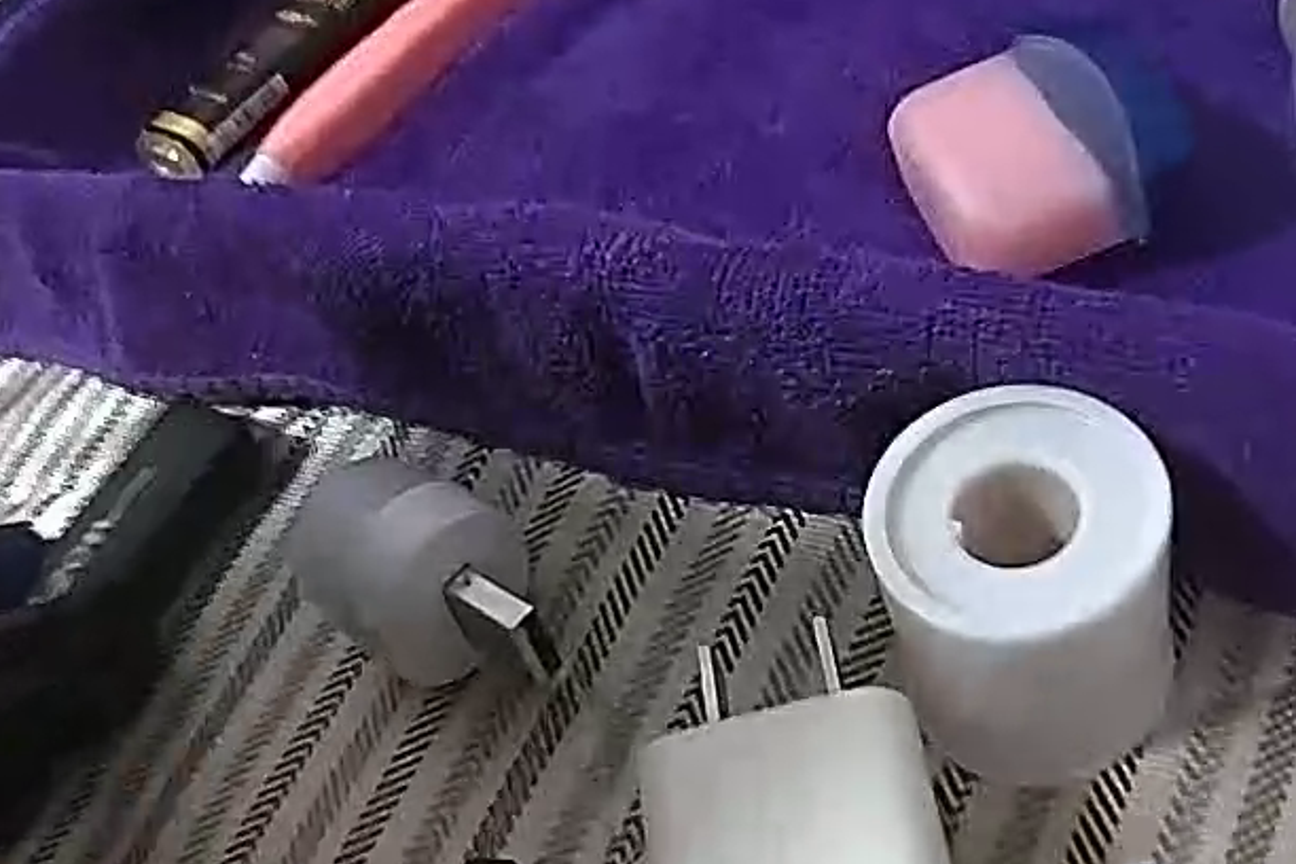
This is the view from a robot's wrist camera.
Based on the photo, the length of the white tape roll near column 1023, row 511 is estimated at 4.0 centimetres.
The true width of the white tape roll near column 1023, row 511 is 2.6 centimetres.
